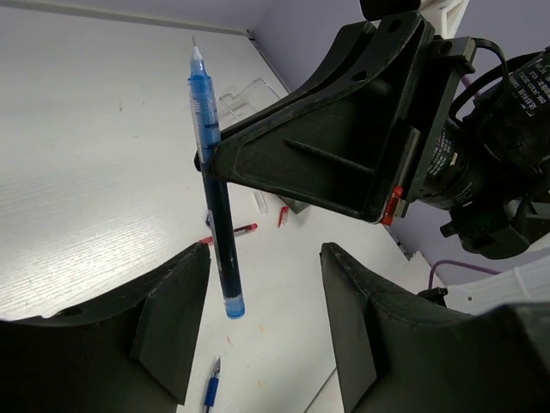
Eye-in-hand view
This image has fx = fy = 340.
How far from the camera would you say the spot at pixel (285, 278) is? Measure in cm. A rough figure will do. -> 53cm
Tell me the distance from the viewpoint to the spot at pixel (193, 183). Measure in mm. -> 513mm
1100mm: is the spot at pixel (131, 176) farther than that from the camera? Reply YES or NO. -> NO
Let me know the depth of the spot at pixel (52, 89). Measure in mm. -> 446mm
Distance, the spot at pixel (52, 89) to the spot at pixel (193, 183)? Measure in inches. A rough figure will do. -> 9in
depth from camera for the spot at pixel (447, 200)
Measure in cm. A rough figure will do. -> 22cm
